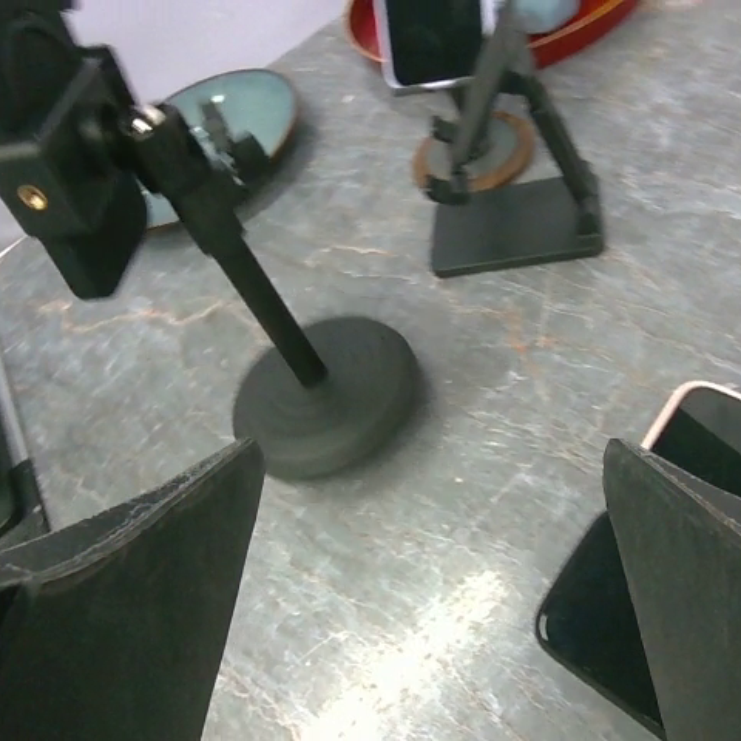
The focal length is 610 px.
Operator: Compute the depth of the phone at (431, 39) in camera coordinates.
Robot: Approximately 39 centimetres
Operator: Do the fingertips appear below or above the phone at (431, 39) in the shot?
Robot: Below
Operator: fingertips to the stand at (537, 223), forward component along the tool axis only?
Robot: Approximately 25 centimetres
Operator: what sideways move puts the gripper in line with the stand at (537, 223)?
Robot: 7 centimetres to the right
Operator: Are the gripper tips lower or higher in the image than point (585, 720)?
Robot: Higher
